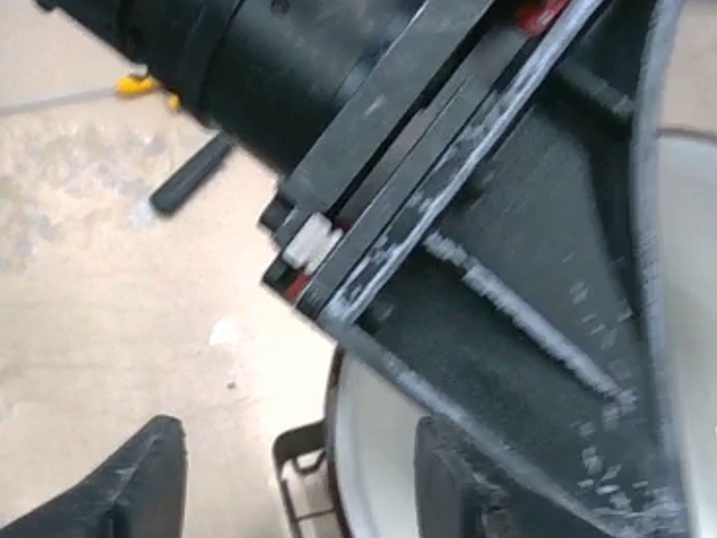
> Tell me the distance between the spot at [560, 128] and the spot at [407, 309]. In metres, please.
Roughly 0.043 m.
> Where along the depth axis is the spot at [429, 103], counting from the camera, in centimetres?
It's roughly 15.9 cm from the lens.
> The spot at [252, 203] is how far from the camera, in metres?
Around 0.582 m.
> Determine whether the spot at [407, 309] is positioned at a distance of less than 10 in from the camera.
Yes
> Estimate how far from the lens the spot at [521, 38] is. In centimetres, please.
Looks like 15.9 cm.
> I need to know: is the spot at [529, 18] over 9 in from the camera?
No
